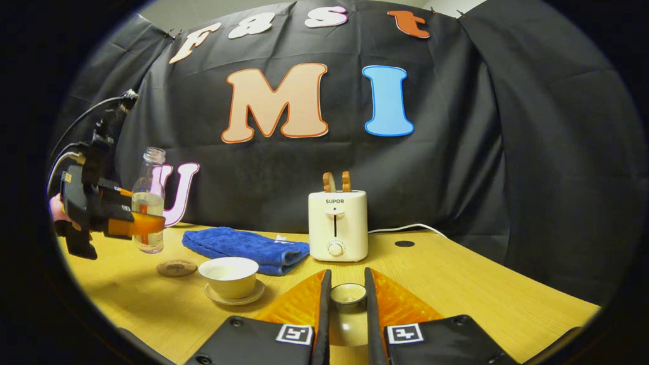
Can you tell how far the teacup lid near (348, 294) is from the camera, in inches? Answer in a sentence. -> The distance from the camera to the teacup lid near (348, 294) is 4.3 inches.
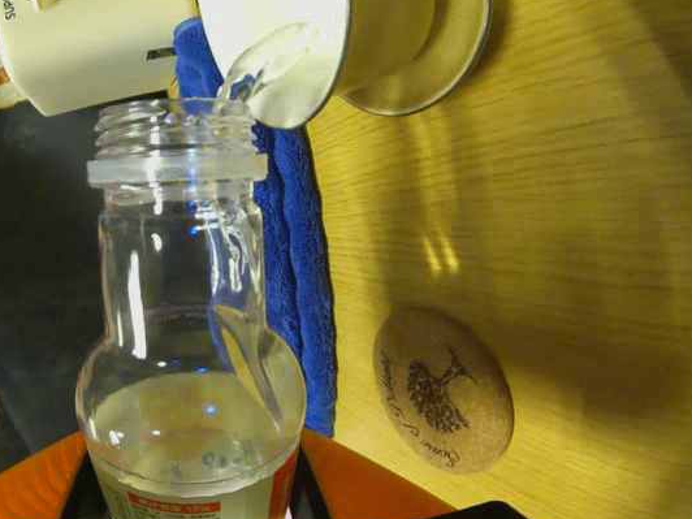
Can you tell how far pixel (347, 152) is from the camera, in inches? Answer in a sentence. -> The distance from the camera to pixel (347, 152) is 7.9 inches.
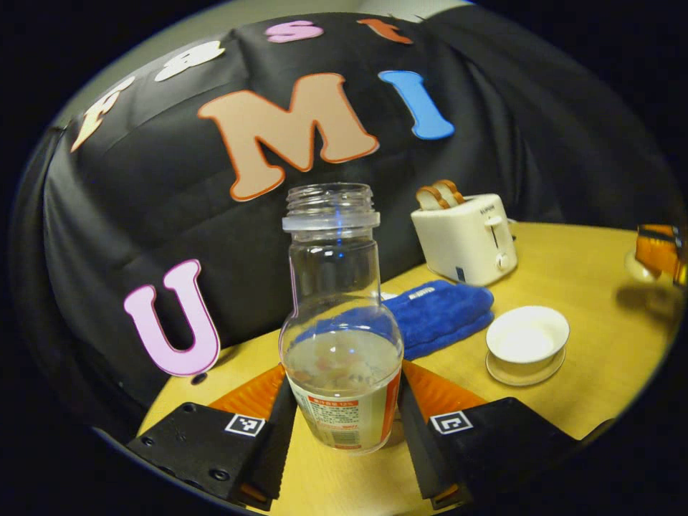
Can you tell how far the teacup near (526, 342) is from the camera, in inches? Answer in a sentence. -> The distance from the camera to the teacup near (526, 342) is 5.4 inches.
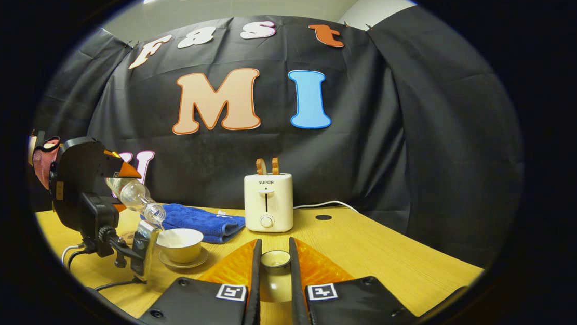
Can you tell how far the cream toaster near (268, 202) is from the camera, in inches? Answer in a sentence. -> The distance from the camera to the cream toaster near (268, 202) is 15.9 inches.
